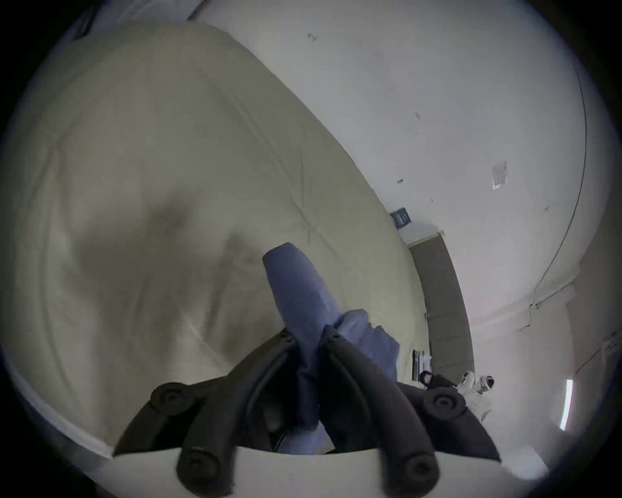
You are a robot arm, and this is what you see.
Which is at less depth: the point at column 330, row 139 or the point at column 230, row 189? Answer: point at column 230, row 189
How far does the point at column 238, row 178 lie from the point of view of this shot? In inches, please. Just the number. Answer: 9.4
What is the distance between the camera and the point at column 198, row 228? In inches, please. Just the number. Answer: 6.9
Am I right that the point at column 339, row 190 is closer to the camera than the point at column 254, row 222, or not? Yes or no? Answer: no
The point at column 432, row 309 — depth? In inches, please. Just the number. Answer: 38.9
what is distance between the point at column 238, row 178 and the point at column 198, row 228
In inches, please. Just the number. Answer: 4.1
